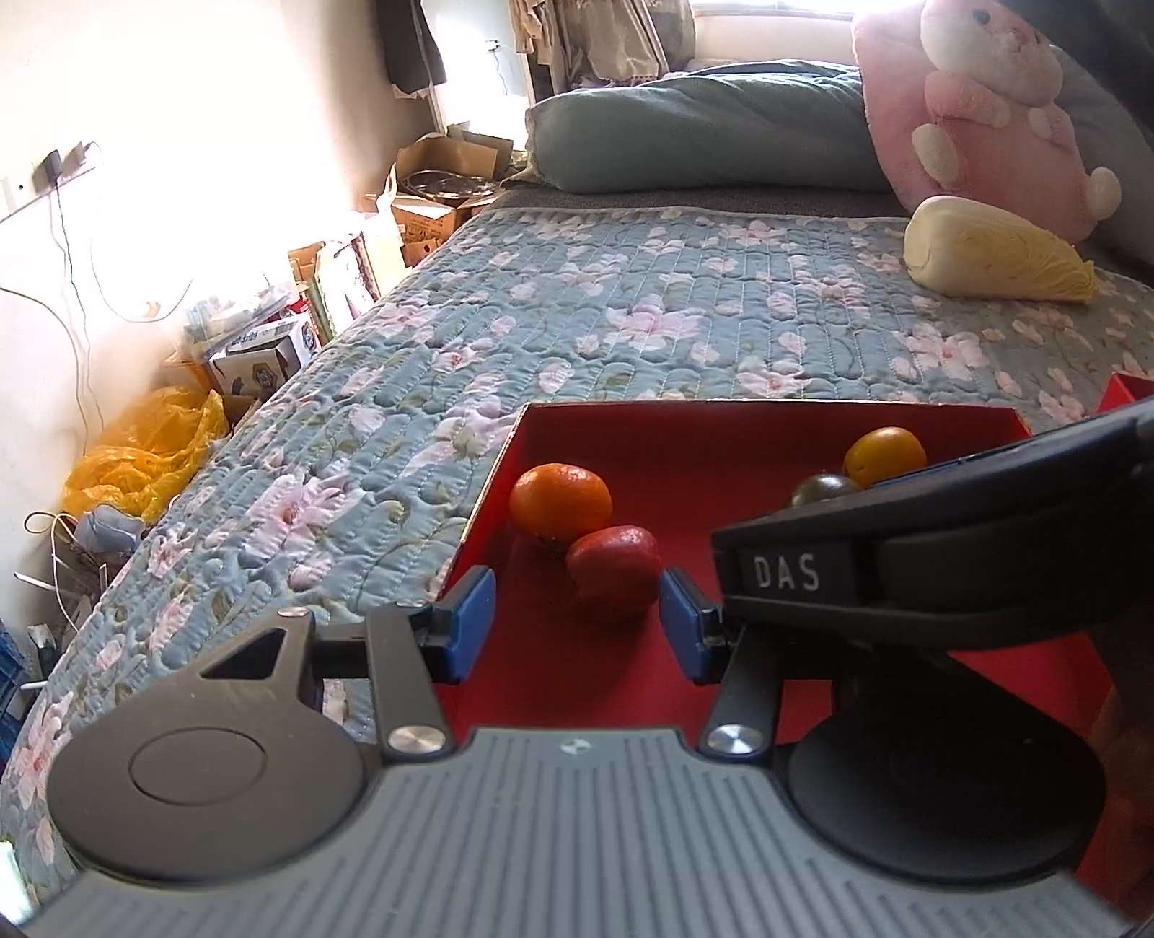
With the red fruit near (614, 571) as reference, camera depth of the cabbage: farther.
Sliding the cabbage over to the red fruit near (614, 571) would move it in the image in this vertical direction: down.
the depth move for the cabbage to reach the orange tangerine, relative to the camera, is closer
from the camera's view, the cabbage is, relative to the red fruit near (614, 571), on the right.
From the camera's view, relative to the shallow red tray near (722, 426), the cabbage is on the right.
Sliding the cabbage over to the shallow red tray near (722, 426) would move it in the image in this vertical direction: down.
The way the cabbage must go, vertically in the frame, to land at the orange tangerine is down.
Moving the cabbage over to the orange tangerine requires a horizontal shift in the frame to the left.
